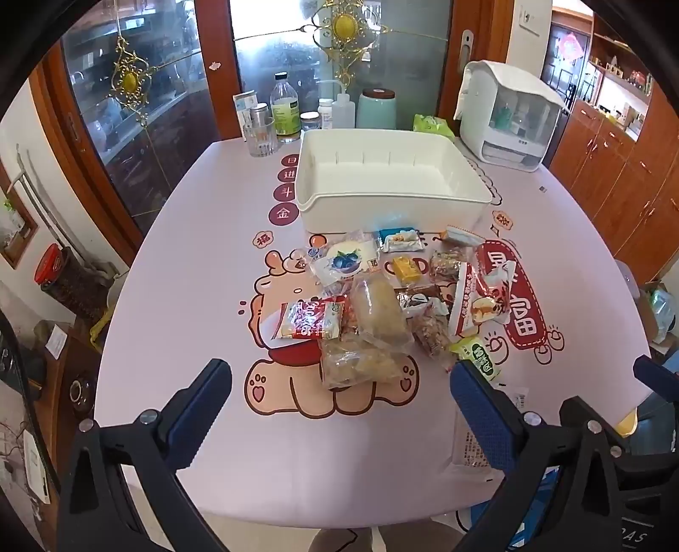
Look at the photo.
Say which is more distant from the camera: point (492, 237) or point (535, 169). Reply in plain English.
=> Point (535, 169) is further away.
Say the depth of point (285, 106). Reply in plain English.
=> Point (285, 106) sits about 53.2 cm away.
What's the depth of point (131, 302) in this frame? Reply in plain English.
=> 34.9 cm, roughly.
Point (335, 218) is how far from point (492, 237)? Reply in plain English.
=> Straight line: 29.5 cm.
